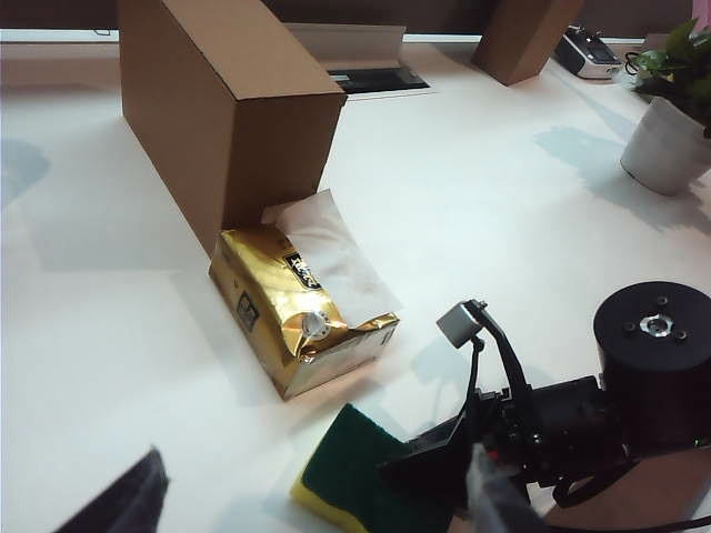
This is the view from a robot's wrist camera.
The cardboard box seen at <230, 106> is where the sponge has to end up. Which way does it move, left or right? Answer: left
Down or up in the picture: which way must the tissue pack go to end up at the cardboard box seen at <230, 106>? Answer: up
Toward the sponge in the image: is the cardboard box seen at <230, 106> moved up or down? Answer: down
